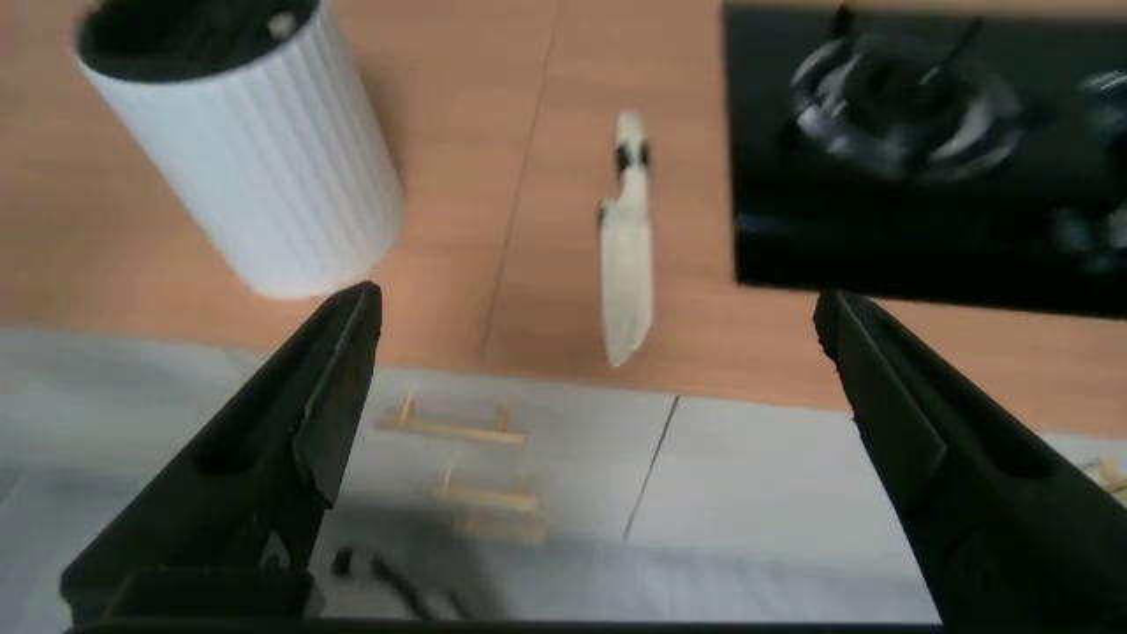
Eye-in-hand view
How wide is the knife where the fingers would close on it?
(A) 8 cm (B) 4 cm

(B)

What's the range from the camera to the holder?
(A) 34 cm (B) 48 cm

(A)

